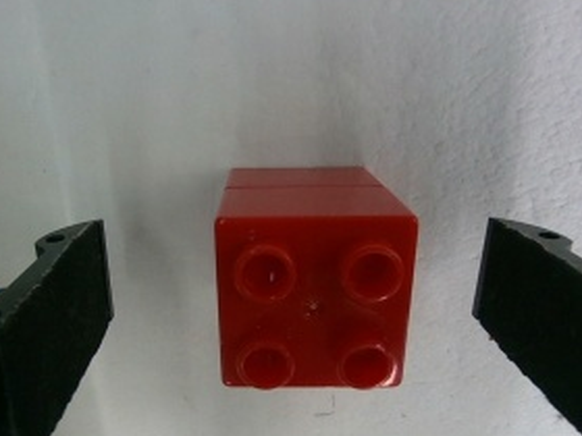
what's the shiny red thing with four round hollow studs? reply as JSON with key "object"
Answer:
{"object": "toy building brick"}
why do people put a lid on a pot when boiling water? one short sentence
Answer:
A lid traps heat so the water boils faster.
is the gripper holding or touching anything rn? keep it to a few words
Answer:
nothing, jaws are open
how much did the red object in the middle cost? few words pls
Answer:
can't tell from a photo
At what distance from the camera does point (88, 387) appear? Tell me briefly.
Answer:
Somewhere near 119 mm.
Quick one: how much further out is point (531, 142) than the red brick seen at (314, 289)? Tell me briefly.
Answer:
Roughly 36 mm.
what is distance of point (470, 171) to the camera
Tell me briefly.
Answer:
It's about 110 mm away.
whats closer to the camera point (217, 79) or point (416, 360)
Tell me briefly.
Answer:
Point (217, 79) is nearer the lens.
